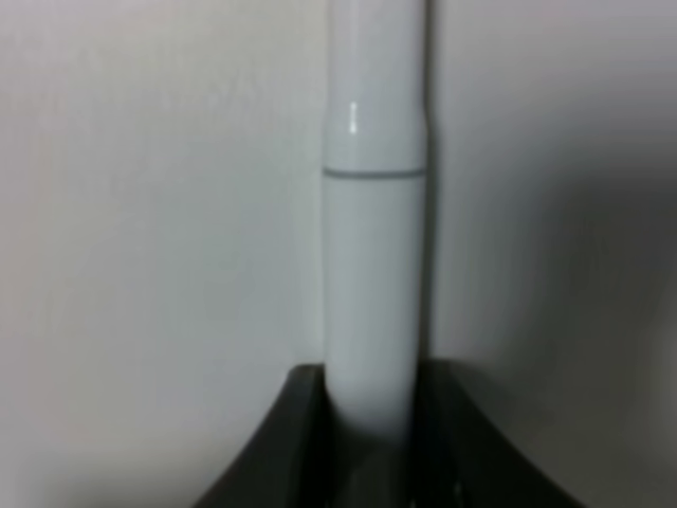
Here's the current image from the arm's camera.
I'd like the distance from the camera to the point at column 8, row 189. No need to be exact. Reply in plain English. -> Approximately 11 cm.
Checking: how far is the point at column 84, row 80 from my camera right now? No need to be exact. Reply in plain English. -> Its depth is about 11 cm.
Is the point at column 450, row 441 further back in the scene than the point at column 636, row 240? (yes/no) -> No
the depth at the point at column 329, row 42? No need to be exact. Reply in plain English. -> The depth is 10 cm.
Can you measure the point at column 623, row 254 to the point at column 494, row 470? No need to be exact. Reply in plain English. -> About 5 cm.
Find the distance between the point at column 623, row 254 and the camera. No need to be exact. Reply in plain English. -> That's 12 cm.
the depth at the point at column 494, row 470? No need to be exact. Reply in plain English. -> 9 cm.
